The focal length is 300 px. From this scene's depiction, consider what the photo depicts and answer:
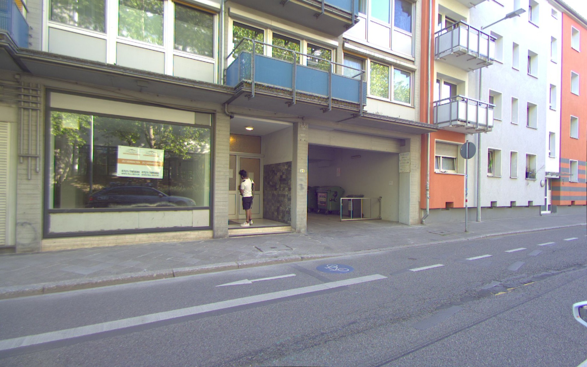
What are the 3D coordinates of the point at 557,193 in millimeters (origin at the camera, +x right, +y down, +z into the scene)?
(16304, 480, 18777)

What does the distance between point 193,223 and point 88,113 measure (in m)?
3.44

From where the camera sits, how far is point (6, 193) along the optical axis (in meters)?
6.11

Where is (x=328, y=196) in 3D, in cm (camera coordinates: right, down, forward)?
(167, 52, 1523)

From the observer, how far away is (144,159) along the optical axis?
7.40 meters

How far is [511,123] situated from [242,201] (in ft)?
49.3

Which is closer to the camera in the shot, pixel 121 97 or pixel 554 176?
pixel 121 97

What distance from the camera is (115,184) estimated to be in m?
19.0

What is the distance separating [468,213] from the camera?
14.3 meters

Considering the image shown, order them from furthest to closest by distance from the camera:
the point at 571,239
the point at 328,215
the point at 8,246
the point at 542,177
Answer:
the point at 542,177 → the point at 328,215 → the point at 571,239 → the point at 8,246

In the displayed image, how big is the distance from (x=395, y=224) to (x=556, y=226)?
733cm

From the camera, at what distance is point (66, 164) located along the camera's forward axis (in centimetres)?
1070

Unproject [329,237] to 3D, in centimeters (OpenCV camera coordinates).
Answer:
(99, 147, 891)

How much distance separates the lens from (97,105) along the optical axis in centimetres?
688

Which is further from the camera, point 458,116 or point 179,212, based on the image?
point 458,116

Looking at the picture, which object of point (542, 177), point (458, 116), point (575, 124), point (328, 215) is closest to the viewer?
point (458, 116)

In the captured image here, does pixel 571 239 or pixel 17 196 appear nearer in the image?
pixel 17 196

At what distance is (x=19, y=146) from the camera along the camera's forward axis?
6.12 meters

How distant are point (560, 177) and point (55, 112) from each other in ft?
82.9

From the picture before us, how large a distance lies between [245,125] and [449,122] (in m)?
7.94

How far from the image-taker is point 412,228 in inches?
428

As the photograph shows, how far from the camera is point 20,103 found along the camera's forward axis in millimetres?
6116

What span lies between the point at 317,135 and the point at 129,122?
18.8 feet
